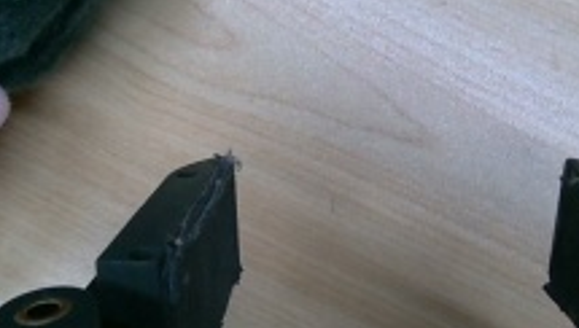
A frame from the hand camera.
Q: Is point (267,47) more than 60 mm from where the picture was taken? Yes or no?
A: Yes
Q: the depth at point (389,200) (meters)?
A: 0.127 m
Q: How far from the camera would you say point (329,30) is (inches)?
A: 5.3 in
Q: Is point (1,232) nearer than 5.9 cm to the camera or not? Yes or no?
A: No
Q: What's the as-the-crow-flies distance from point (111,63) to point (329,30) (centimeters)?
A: 5.0 cm
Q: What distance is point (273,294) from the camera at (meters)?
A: 0.125 m
